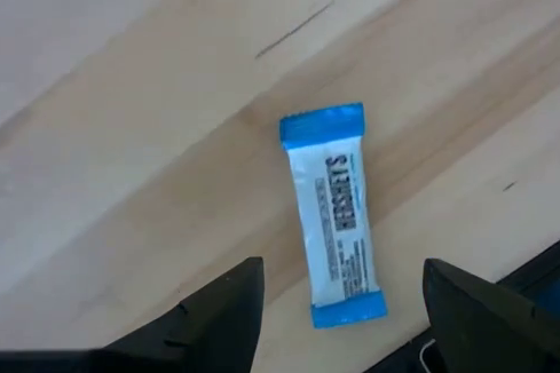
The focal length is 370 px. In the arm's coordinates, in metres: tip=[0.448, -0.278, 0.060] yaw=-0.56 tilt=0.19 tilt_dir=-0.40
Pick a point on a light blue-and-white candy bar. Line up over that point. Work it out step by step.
Light blue-and-white candy bar: at (337, 217)
Spot straight below the gripper: (315, 222)
Error right in the picture ≈ 0.008 m
Error up in the picture ≈ 0.002 m
Picture right, in the arm's axes = (cos(yaw), sin(yaw)) = (cos(-0.56), sin(-0.56)) = (0.847, -0.531)
Picture up, in the arm's axes = (-sin(yaw), cos(yaw)) = (0.531, 0.847)
Move = error right × picture right + error up × picture up = 0.008 × (0.847, -0.531) + 0.002 × (0.531, 0.847) = (0.008, -0.003) m
New position = tip + move = (0.448, -0.278) + (0.008, -0.003) = (0.456, -0.281) m
Length of the move = √(0.008² + (-0.003)²) = 0.009 m
Lined up to begin with (within 0.02 m)? 0.009 < 0.02, so yes
